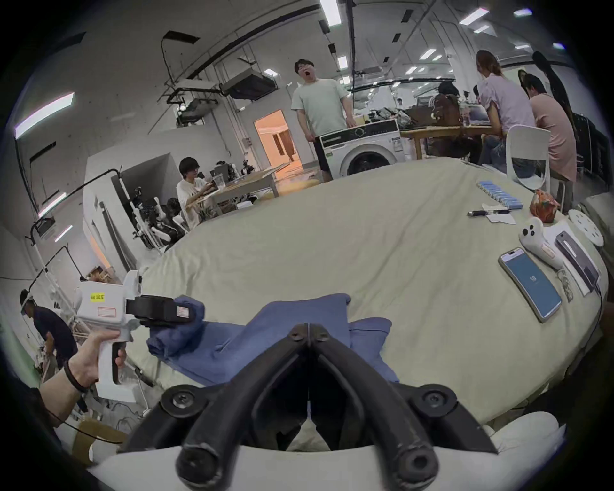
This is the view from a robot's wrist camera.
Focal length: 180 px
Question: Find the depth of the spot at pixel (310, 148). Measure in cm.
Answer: The depth is 556.0cm.

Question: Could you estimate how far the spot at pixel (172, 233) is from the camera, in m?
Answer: 2.521m from the camera.

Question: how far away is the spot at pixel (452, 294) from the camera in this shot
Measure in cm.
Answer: The depth is 20.6cm.

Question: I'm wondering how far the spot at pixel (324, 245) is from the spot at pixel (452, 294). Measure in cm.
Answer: The distance is about 30.2cm.

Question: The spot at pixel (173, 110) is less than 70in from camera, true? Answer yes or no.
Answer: No.

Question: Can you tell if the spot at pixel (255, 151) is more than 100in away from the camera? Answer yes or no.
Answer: Yes.

